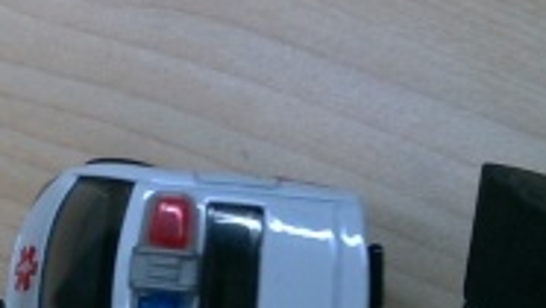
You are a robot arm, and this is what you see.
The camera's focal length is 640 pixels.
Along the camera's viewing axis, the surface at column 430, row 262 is 13.2 cm out.
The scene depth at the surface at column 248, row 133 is 13.6 cm.
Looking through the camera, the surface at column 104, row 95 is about 13.4 cm away.
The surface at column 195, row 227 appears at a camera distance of 8.6 cm.
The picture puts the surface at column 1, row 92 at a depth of 13.2 cm.
